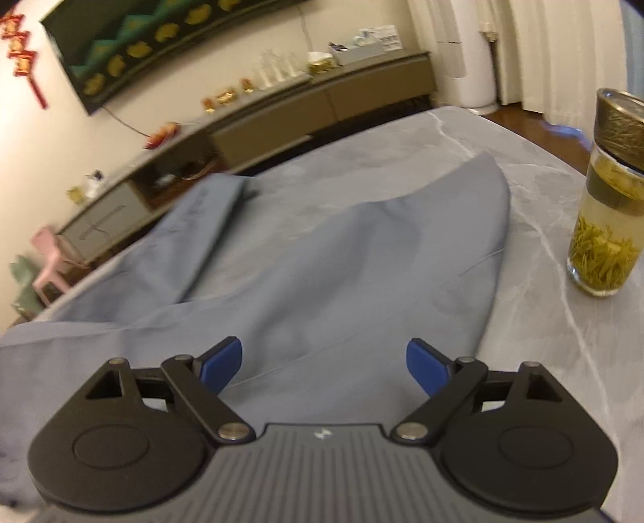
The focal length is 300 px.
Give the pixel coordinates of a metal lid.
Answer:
(620, 130)

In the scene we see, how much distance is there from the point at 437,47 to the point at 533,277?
5.700ft

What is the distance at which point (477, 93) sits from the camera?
137.4 centimetres

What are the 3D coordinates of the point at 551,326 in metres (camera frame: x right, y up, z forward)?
(0.166, -0.034, 0.172)

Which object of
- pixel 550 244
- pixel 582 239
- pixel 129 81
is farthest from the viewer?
pixel 129 81

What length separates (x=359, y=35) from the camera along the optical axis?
1.40 meters

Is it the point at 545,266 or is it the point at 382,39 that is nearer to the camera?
the point at 545,266

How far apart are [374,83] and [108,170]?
168.7 centimetres

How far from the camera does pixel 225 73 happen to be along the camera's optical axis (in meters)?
1.38

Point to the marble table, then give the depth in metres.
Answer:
[543,334], 0.171 metres

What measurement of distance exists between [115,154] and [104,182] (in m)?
0.19

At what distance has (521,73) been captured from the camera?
119.4 cm

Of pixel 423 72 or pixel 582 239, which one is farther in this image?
pixel 423 72

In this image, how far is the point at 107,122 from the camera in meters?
1.30

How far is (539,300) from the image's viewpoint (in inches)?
7.48

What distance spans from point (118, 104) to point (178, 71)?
1.364ft

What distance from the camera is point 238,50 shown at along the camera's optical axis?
51.32 inches

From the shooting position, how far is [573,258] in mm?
188

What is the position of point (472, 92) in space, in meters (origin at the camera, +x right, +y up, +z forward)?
(0.880, 1.098, 1.370)
